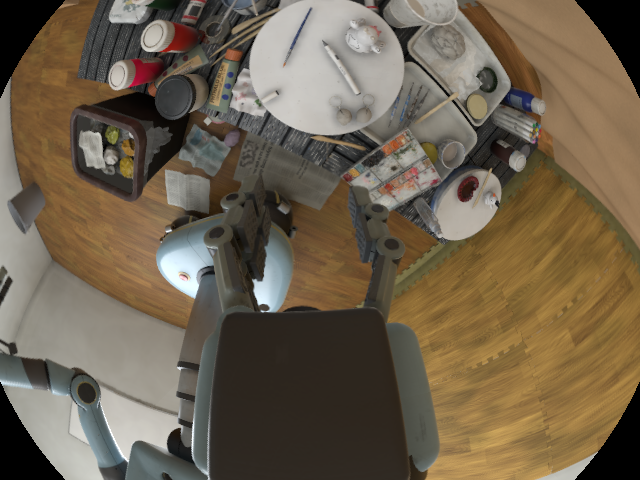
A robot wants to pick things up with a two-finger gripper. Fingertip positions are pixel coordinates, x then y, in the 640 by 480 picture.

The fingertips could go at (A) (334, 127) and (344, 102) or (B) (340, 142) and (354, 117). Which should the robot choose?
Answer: A

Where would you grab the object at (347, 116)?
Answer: [[334, 131], [351, 101]]

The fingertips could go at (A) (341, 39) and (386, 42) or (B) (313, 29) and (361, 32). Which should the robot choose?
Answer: A

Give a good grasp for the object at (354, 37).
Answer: [[344, 19], [380, 57]]

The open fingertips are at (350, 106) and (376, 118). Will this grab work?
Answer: Yes

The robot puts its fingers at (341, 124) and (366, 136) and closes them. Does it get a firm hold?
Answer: No

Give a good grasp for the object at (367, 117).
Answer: [[355, 104], [370, 123]]

